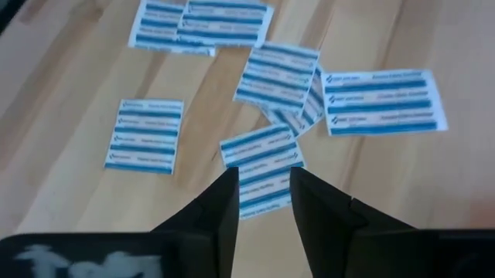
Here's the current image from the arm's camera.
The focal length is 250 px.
I'm curious how long the blue-striped packet at column 380, row 103 is. (Unit: centimetres) Answer: 8.9
What depth does the camera see the striped packet at column 261, row 151 at? (Unit: centimetres) Answer: 20.2
